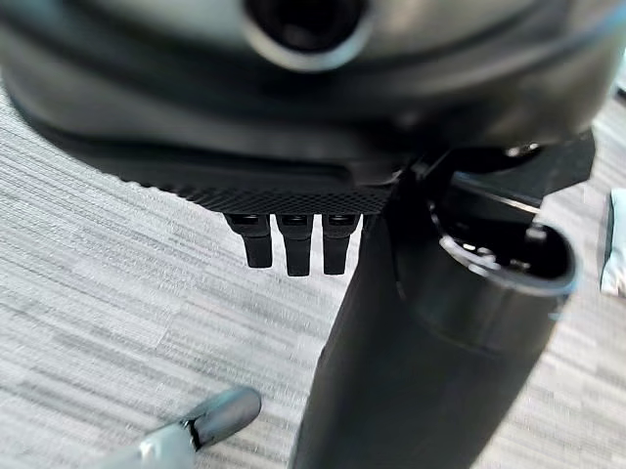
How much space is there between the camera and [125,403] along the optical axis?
540mm

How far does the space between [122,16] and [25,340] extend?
0.735 metres

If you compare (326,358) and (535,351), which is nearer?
(535,351)

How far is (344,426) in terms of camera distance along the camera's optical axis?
0.290 feet

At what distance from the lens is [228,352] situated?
1.962ft

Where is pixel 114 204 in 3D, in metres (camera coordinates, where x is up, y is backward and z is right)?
(0.084, -0.602, -0.431)

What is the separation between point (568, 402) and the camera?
781mm

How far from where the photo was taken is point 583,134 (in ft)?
0.209

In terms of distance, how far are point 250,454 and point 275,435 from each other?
0.054 metres

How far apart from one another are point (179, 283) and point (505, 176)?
64.6cm

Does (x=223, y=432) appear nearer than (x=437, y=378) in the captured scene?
No

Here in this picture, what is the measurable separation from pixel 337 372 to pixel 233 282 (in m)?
0.572

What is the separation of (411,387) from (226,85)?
0.243ft

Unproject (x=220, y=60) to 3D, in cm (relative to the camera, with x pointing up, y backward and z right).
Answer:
(2.9, -4.7, -1.7)

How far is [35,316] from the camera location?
1.764ft

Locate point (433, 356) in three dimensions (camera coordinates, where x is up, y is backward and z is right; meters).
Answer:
(-0.024, -0.065, 0.023)

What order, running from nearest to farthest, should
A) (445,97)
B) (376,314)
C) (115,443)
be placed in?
(445,97) < (376,314) < (115,443)

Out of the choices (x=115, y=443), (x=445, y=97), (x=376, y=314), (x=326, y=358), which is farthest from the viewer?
(x=115, y=443)

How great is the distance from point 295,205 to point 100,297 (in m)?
0.645

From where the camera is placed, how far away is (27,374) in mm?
515

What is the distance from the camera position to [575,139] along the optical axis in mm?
63

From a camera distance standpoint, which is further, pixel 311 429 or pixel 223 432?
pixel 223 432

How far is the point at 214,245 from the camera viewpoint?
627 millimetres
